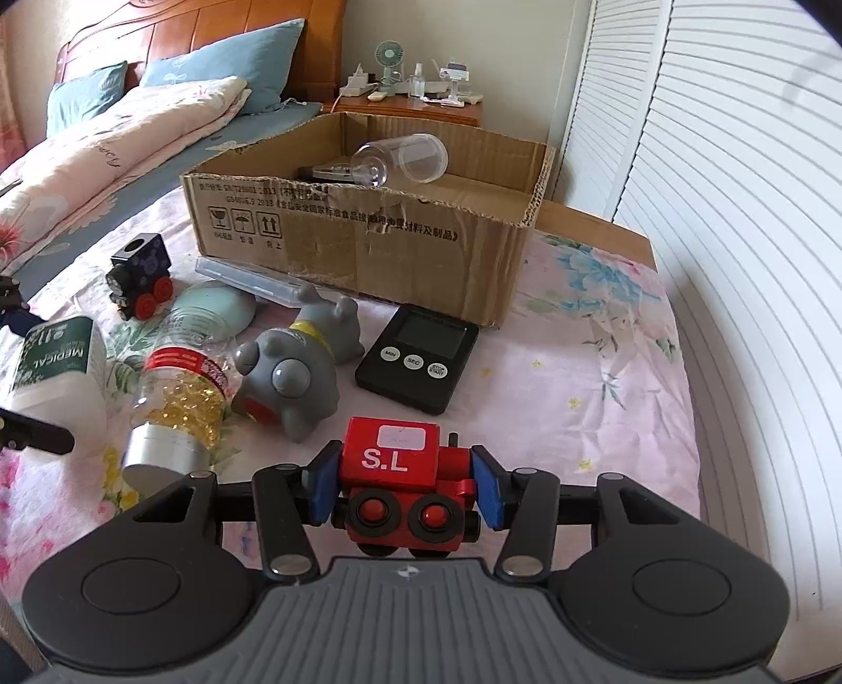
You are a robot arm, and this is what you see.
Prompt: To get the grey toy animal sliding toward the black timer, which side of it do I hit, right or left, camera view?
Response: left

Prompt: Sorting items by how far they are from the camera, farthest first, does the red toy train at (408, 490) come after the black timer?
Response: yes

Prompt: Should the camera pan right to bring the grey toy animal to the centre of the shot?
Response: no

